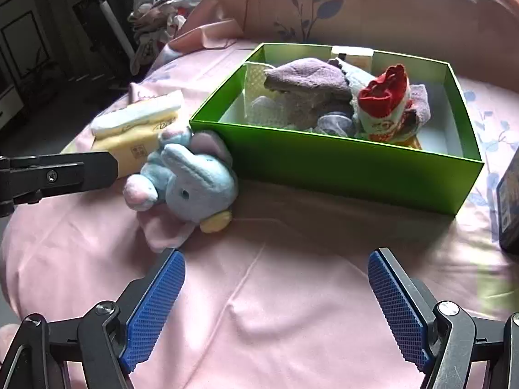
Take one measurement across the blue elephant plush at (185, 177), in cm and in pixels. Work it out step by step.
Physical size: about 8.0 cm
Edges: (174, 214), (200, 131)
Size in pixels = sqrt((200 - 174)^2 + (214 - 131)^2) = 87 px
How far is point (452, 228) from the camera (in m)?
0.225
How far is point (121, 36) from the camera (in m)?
1.082
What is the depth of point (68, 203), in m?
0.290
